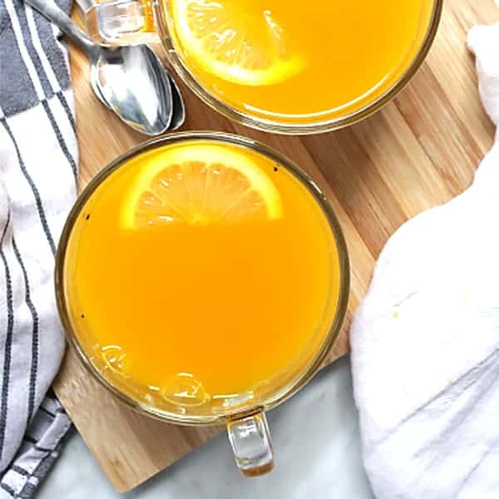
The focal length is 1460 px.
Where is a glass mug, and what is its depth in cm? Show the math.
Location: (249, 341)
Edges: (82, 194), (307, 381)
Size in the image = sqrt((307 - 82)^2 + (381 - 194)^2) = 293 px
True size ≈ 10.2 cm
Depth = focal length * true size / size in the image = 1460 * 10.2 / 293 = 50.8 cm
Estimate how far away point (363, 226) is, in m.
0.548
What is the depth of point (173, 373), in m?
0.507
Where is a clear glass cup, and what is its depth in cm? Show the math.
Location: (242, 406)
Edges: (137, 146), (272, 466)
Size in the image = sqrt((272 - 137)^2 + (466 - 146)^2) = 347 px
True size ≈ 12.2 cm
Depth = focal length * true size / size in the image = 1460 * 12.2 / 347 = 51.3 cm
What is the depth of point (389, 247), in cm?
54.2
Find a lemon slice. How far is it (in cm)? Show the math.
Location: (200, 189)
Edges: (127, 192), (275, 187)
Size in the image = sqrt((275 - 127)^2 + (192 - 187)^2) = 148 px
True size ≈ 5.1 cm
Depth = focal length * true size / size in the image = 1460 * 5.1 / 148 = 50.3 cm
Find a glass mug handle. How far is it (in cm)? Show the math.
Location: (251, 444)
Edges: (246, 416), (258, 476)
Size in the image = sqrt((258 - 246)^2 + (476 - 416)^2) = 61 px
True size ≈ 2.2 cm
Depth = focal length * true size / size in the image = 1460 * 2.2 / 61 = 52.7 cm
